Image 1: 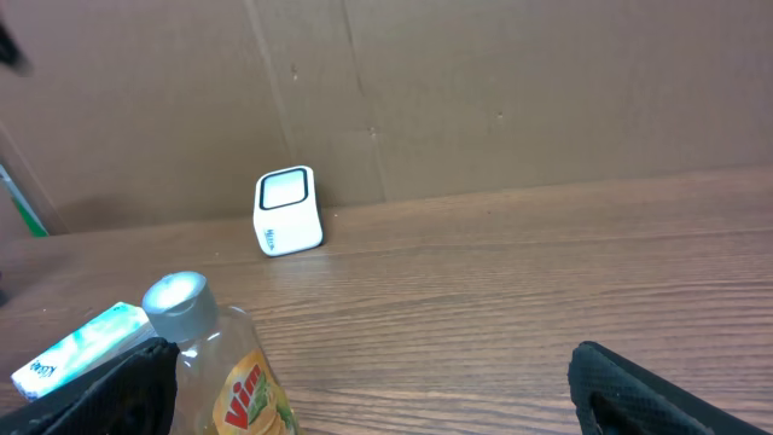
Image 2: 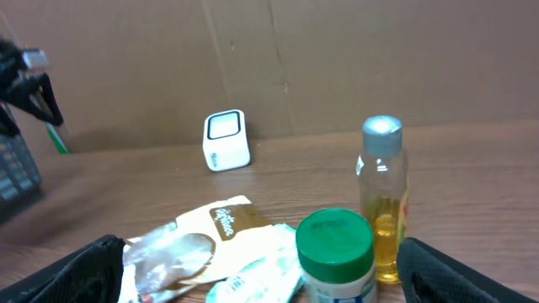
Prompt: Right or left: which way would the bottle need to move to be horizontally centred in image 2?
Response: left

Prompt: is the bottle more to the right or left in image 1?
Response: left

